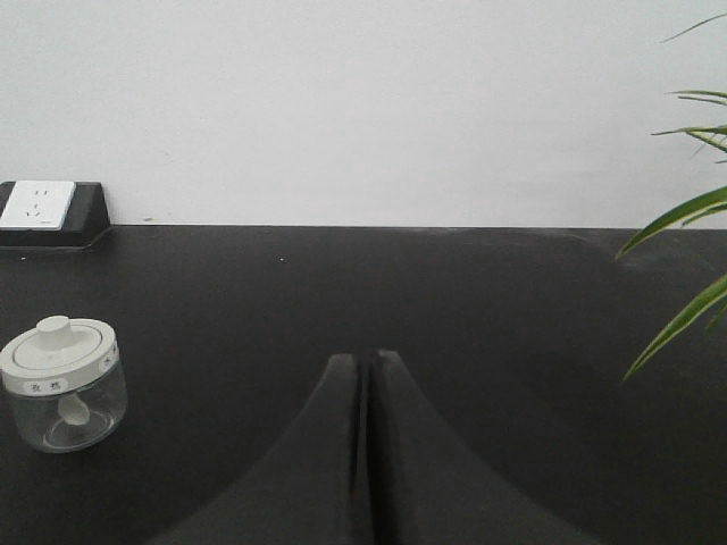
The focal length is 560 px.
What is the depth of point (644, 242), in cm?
85.3
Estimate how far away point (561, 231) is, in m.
0.887
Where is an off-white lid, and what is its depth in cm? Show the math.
Pixel: (59, 357)
Endpoints: (48, 318), (67, 390)
Size in the image = √((67 − 48)² + (390 − 318)²) = 74 px
True size ≈ 5.9 cm
Depth = focal length × true size / size in the image = 560 × 5.9 / 74 = 44.6 cm
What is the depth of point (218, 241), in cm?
82.5
